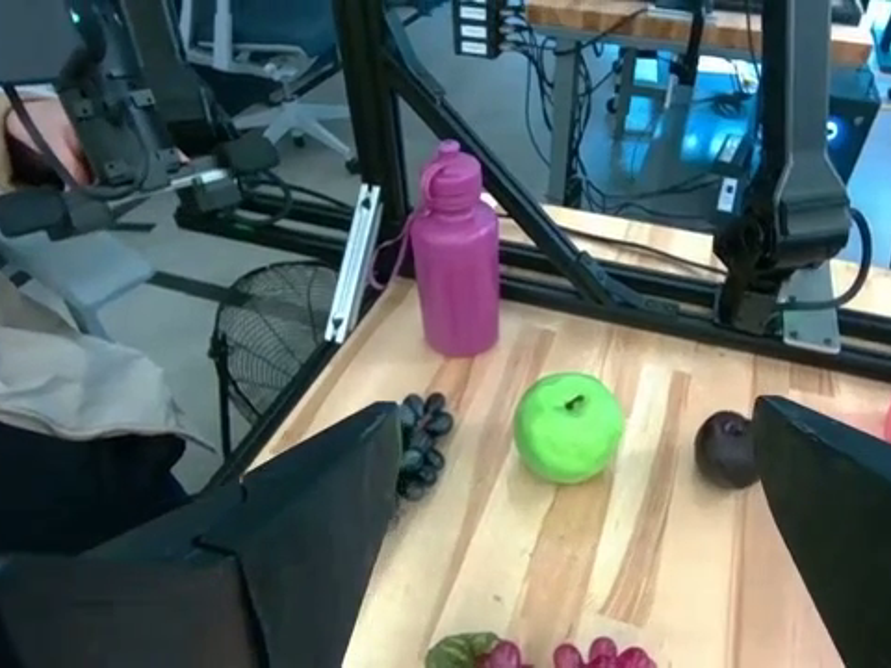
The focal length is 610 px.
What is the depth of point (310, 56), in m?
2.13
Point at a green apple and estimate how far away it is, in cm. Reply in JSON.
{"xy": [567, 425], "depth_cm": 42.4}
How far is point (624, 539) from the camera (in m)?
0.43
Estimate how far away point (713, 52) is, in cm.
142.0
